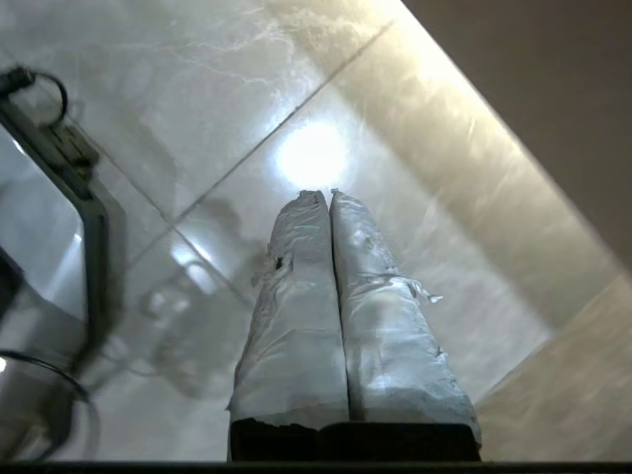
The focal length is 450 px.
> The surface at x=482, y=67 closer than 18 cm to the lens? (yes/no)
No
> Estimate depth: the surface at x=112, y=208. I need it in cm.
The camera is 69.3 cm from the surface at x=112, y=208.
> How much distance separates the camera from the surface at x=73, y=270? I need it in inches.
The depth is 18.7 in.
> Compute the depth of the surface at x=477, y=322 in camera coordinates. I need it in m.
Roughly 0.778 m.
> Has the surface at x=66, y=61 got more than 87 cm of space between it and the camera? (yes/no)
No
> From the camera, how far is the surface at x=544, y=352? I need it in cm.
Depth: 78.0 cm.
